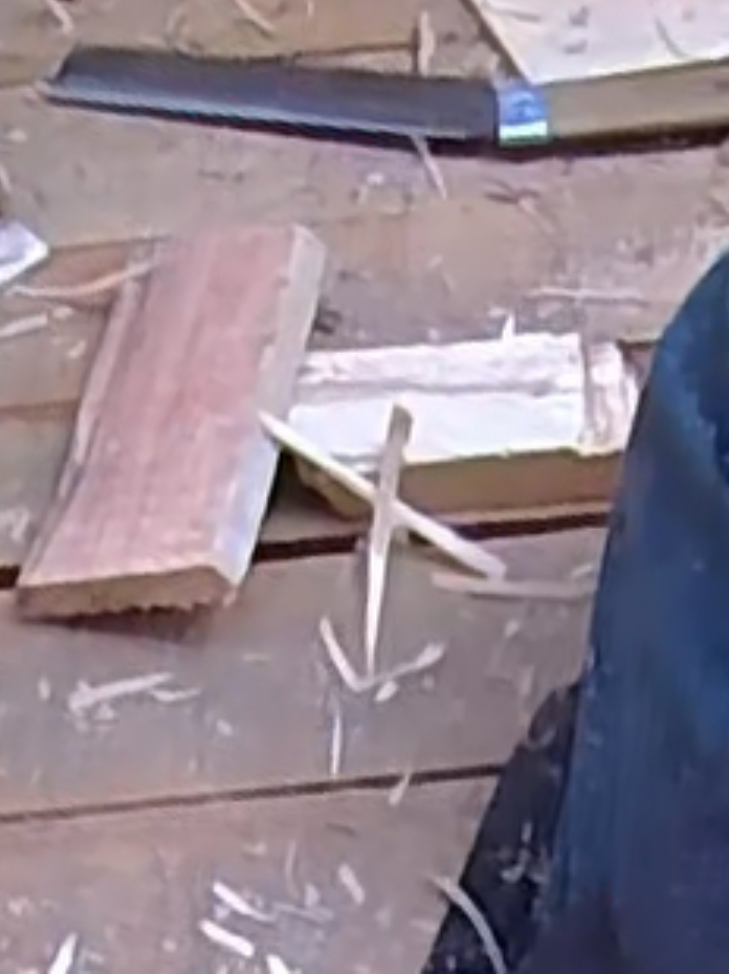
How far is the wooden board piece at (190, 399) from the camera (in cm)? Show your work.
Opposite edges: (256, 225), (119, 612)
Actual size ~ 14.0 cm
Size in pixels = sqrt((256 - 119)**2 + (612 - 225)**2) = 411 px
Focal length ~ 1920 px
Distance = focal length * actual size / size in pixels = 1920 * 14.0 / 411 = 65.4 cm
